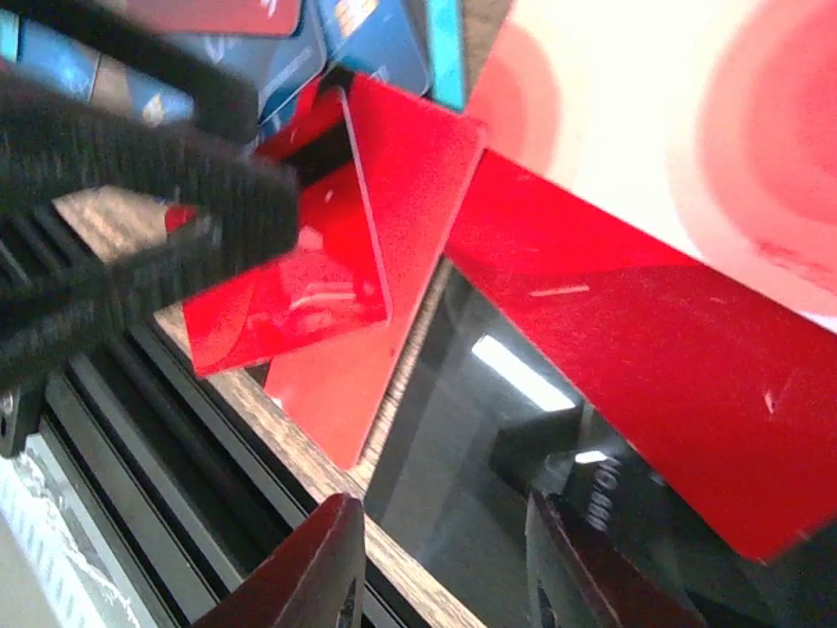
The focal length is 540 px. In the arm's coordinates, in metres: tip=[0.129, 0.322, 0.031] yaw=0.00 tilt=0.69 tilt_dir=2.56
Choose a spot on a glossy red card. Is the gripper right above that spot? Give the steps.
Glossy red card: at (747, 404)
Going straight down, the gripper lands at: (493, 496)
Offset right in the image ≈ 0.045 m
Offset up in the image ≈ 0.025 m
Image right, in the arm's axes = (cos(yaw), sin(yaw)) = (cos(0.00), sin(0.00)) = (1.000, 0.000)
Image up, in the arm's axes = (-sin(yaw), cos(yaw)) = (0.000, 1.000)
Move = offset right × image right + offset up × image up = 0.045 × (1.000, 0.000) + 0.025 × (0.000, 1.000) = (0.045, 0.025) m
New position = tip + move = (0.129, 0.322) + (0.045, 0.025) = (0.174, 0.347) m
Distance to move = √(0.045² + 0.025²) = 0.051 m
Lined up (within 0.02 m)? 0.051 ≥ 0.02, so no
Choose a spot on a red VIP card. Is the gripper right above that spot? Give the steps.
Red VIP card: at (323, 291)
Going straight down, the gripper lands at: (493, 496)
Offset right in the image ≈ -0.043 m
Offset up in the image ≈ 0.042 m
Image right, in the arm's axes = (cos(yaw), sin(yaw)) = (cos(0.00), sin(0.00)) = (1.000, 0.000)
Image up, in the arm's axes = (-sin(yaw), cos(yaw)) = (0.000, 1.000)
Move = offset right × image right + offset up × image up = -0.043 × (1.000, 0.000) + 0.042 × (0.000, 1.000) = (-0.043, 0.042) m
New position = tip + move = (0.129, 0.322) + (-0.043, 0.042) = (0.086, 0.364) m
Distance to move = √((-0.043)² + 0.042²) = 0.060 m
Lined up (within 0.02 m)? 0.060 ≥ 0.02, so no
